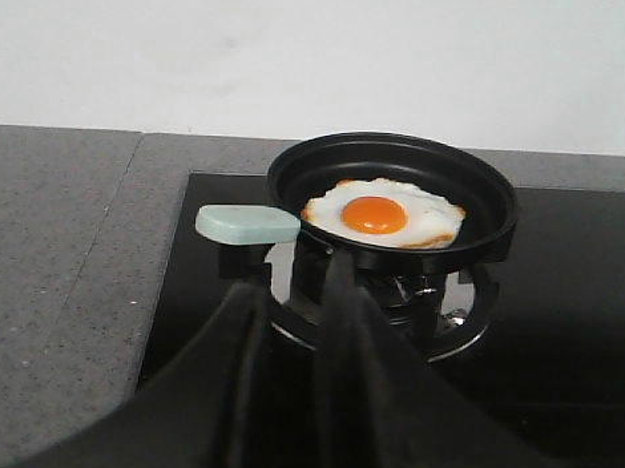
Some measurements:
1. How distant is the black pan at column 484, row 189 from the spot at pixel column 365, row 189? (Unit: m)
Around 0.085m.
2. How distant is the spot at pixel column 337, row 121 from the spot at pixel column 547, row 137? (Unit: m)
Around 0.239m.
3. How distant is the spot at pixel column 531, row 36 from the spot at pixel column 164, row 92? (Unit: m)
Around 0.383m.
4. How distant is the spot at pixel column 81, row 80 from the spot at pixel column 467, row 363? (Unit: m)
Around 0.470m.
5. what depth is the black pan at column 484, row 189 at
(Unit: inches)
Around 18.1in.
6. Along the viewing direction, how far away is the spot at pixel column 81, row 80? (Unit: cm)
Around 65.3cm.
